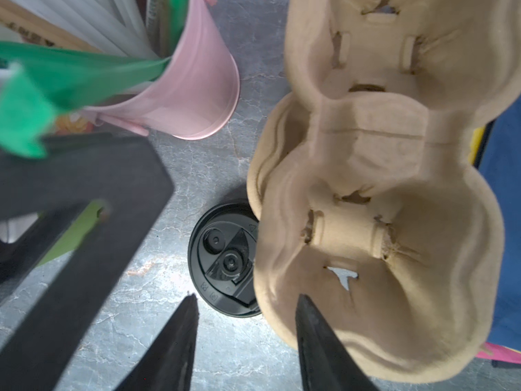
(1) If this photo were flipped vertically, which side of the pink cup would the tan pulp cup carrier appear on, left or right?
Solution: right
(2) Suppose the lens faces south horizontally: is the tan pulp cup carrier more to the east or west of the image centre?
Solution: west
